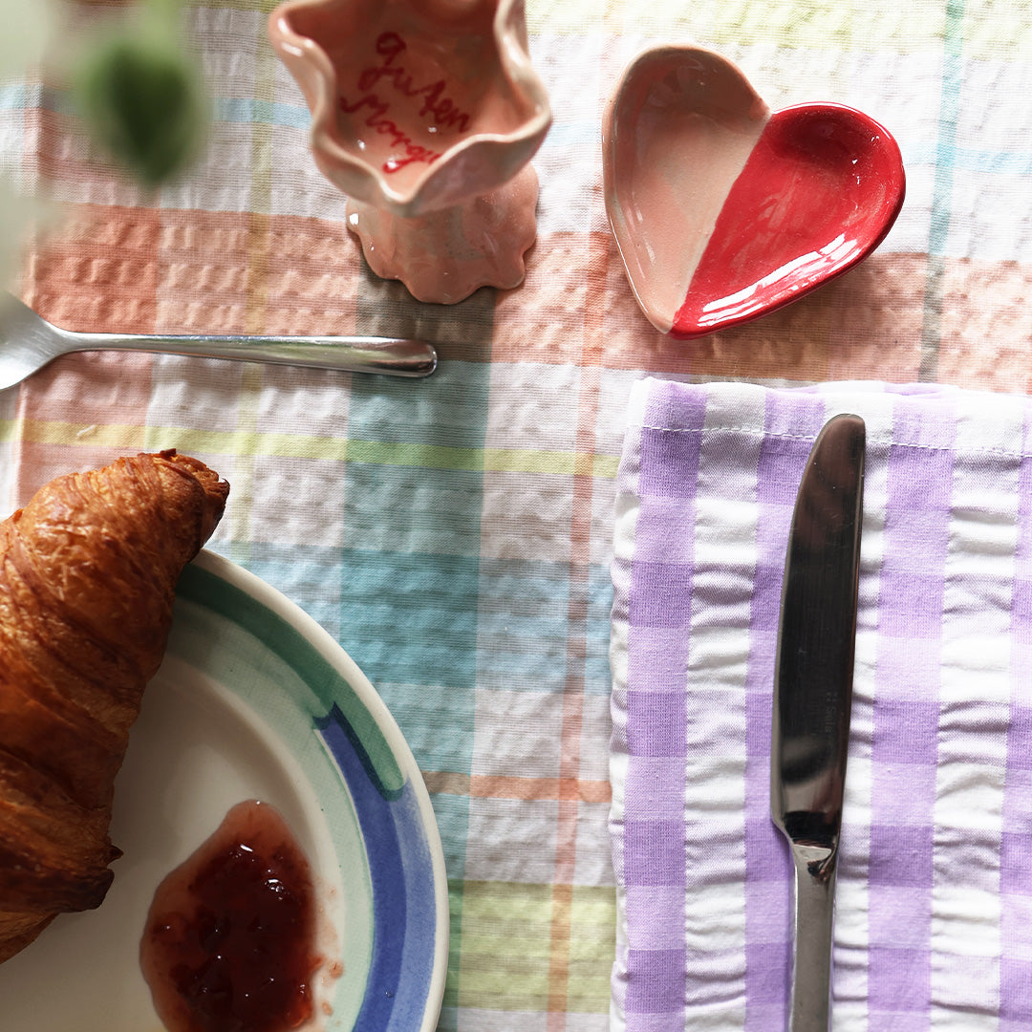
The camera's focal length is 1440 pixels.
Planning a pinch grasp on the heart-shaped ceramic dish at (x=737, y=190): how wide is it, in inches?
Around 2.7in
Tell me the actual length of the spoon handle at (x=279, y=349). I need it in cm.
Around 8.7cm
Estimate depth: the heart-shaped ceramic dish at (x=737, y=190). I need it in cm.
Around 33.3cm
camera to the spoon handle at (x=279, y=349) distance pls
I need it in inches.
Around 13.2in
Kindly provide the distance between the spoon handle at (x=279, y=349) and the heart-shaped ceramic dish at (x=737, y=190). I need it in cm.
Around 11.2cm
